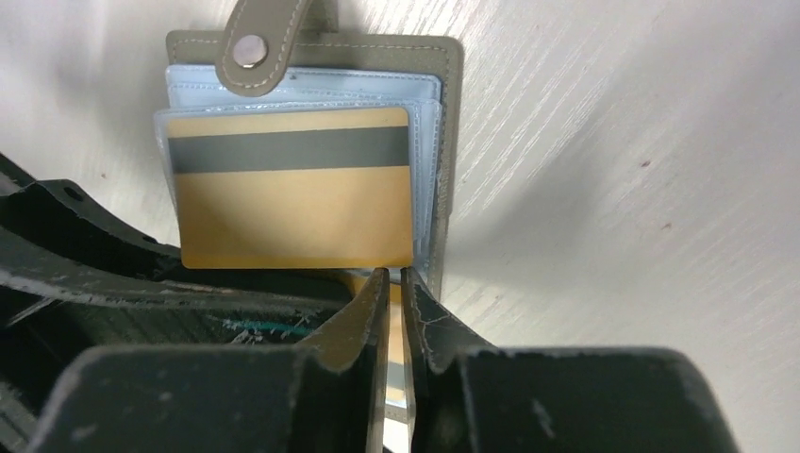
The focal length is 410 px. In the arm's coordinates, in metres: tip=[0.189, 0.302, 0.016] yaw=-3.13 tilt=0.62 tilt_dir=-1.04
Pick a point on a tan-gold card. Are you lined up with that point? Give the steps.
Tan-gold card: at (292, 179)
Spot straight below the gripper: (393, 273)
Gap right in the picture ≈ -0.030 m
Gap up in the picture ≈ 0.036 m
Picture right, in the arm's axes = (cos(yaw), sin(yaw)) = (cos(-3.13), sin(-3.13)) = (-1.000, -0.012)
Picture up, in the arm's axes = (-sin(yaw), cos(yaw)) = (0.012, -1.000)
Move = gap right × picture right + gap up × picture up = -0.030 × (-1.000, -0.012) + 0.036 × (0.012, -1.000) = (0.030, -0.036) m
New position = tip + move = (0.189, 0.302) + (0.030, -0.036) = (0.219, 0.266) m
Length of the move = √(0.030² + (-0.036)²) = 0.047 m
Lined up (within 0.02 m)? 0.047 ≥ 0.02, so no
